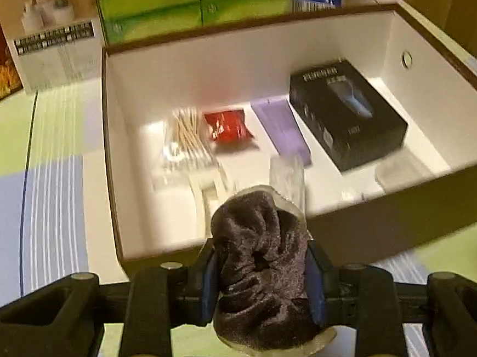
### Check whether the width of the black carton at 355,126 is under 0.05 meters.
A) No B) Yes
A

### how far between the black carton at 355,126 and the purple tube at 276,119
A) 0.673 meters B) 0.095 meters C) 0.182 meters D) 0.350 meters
B

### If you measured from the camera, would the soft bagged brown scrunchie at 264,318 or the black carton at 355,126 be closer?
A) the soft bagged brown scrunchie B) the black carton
A

